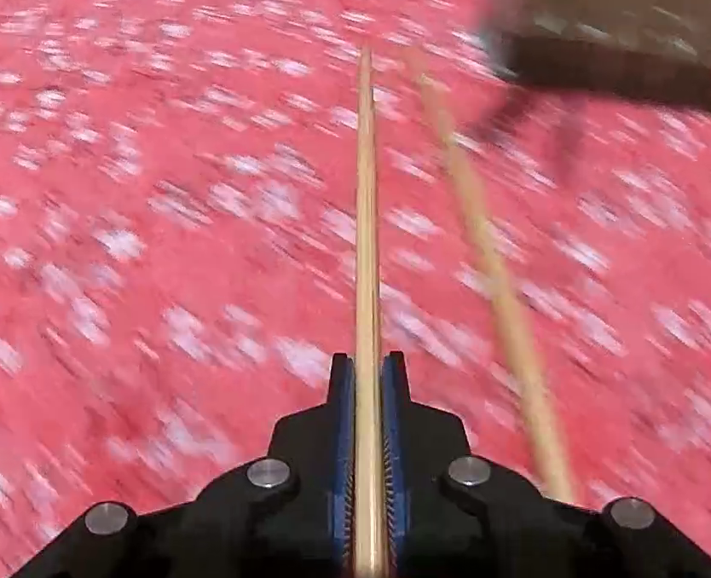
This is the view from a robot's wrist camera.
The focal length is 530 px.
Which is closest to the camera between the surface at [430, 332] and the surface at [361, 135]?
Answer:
surface at [430, 332]
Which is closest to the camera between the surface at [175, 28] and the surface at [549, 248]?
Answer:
surface at [549, 248]
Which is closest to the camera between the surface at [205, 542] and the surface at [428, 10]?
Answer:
surface at [205, 542]
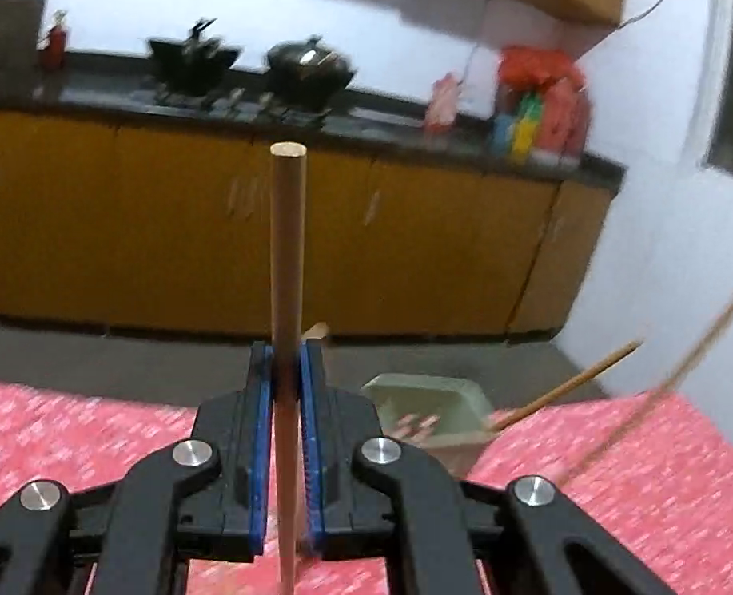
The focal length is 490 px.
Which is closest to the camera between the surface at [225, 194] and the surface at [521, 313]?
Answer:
surface at [225, 194]
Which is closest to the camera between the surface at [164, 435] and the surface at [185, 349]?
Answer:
surface at [164, 435]
